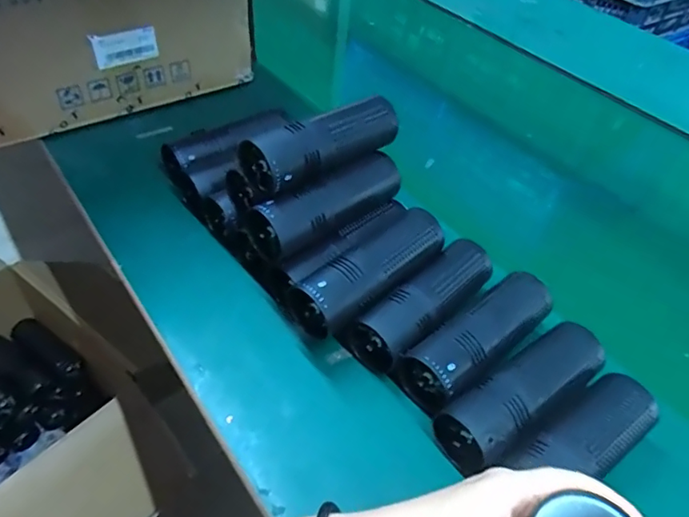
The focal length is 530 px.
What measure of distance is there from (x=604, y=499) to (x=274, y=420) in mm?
268

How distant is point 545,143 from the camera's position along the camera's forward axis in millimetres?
2087

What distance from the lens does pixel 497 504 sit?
0.864ft

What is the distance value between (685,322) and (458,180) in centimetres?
99.3

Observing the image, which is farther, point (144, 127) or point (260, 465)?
point (144, 127)

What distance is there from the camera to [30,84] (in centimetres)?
69.0

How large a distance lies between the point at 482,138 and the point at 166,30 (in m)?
1.652

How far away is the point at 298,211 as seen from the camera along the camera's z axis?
491 mm

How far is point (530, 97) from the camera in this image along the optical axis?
6.717 feet

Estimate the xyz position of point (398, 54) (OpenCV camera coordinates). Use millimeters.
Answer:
(212, -796, 2075)

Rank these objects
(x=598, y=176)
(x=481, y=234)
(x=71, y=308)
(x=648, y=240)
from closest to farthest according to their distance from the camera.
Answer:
(x=71, y=308) < (x=648, y=240) < (x=598, y=176) < (x=481, y=234)

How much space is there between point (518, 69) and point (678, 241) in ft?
2.807

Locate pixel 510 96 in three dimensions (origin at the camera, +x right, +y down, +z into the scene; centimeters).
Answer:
(65.1, -63.7, 209.3)

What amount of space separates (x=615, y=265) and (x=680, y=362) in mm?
350

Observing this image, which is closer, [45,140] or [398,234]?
[398,234]

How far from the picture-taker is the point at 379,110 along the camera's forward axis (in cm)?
55.1

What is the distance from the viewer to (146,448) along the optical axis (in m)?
0.824

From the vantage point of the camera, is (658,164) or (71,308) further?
(658,164)

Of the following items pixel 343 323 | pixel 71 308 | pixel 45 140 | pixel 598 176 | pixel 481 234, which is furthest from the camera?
pixel 481 234

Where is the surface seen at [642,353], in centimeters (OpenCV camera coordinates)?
(93.0, 29.6, 166.0)

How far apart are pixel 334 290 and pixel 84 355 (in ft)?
2.585

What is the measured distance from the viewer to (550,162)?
80.38 inches

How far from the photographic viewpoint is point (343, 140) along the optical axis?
522 millimetres
